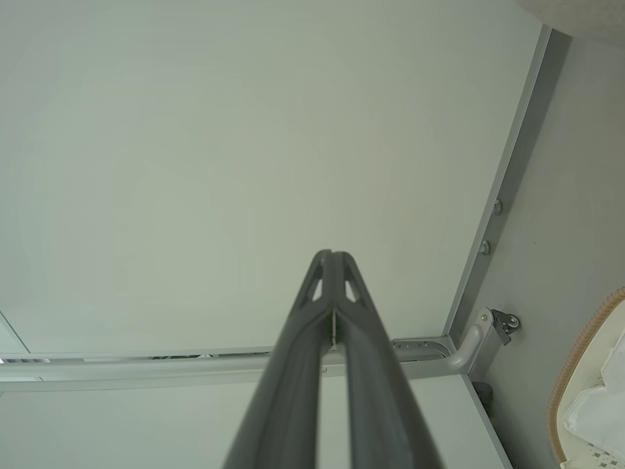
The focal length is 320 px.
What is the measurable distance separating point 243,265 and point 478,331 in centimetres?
55.3

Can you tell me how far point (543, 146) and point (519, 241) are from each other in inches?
7.99

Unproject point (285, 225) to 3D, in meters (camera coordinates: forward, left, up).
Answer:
(0.679, 0.057, 0.018)

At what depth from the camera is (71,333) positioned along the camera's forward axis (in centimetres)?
77.7

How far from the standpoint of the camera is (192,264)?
2.327 feet

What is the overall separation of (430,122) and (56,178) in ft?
2.274

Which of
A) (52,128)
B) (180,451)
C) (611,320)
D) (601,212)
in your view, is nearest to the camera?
(611,320)

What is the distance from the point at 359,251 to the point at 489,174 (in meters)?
0.313

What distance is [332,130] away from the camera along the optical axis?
579mm

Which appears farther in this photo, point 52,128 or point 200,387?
point 200,387

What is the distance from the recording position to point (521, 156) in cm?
66.3

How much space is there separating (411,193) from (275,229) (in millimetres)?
296

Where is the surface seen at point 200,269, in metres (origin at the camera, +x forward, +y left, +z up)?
(0.719, 0.250, -0.078)

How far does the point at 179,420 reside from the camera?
676mm

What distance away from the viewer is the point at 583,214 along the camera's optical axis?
0.515 metres

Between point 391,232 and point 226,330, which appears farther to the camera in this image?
point 226,330

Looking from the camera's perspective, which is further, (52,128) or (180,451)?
(180,451)

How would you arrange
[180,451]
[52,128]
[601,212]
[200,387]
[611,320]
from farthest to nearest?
[200,387] > [180,451] > [52,128] > [601,212] > [611,320]

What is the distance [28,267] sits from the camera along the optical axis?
2.191 feet

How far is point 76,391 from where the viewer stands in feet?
2.349

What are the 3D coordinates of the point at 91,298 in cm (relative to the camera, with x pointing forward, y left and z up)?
(72.6, 50.0, -14.4)

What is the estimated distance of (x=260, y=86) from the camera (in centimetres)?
53.7

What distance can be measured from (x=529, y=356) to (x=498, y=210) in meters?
0.329
